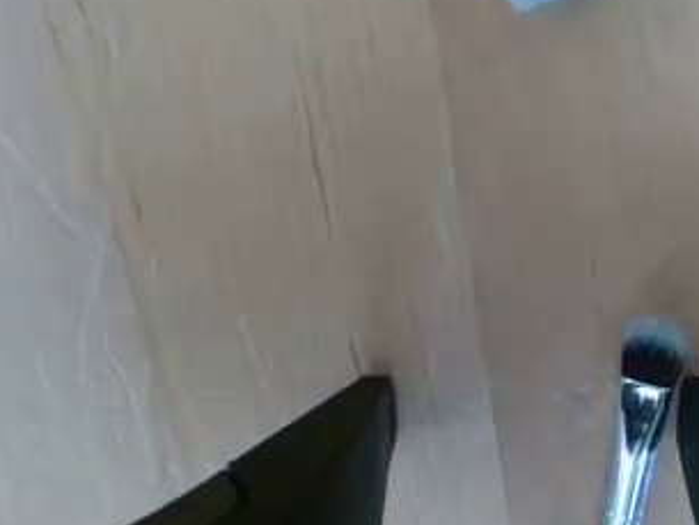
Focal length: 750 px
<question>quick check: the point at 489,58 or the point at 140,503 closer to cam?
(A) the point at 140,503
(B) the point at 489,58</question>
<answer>B</answer>
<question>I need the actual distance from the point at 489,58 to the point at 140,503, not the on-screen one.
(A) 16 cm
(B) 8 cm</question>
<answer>B</answer>
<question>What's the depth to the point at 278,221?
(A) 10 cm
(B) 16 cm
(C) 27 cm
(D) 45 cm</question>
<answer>A</answer>
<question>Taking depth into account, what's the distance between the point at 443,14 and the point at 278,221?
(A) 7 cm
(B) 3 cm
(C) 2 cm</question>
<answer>B</answer>
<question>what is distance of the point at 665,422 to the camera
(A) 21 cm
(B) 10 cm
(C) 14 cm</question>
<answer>B</answer>
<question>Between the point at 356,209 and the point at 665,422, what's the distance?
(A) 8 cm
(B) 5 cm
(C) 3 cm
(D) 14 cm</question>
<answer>B</answer>
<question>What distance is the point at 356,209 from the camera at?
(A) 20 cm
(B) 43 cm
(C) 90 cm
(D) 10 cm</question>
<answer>D</answer>
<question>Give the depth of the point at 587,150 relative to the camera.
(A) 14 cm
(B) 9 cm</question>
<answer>B</answer>
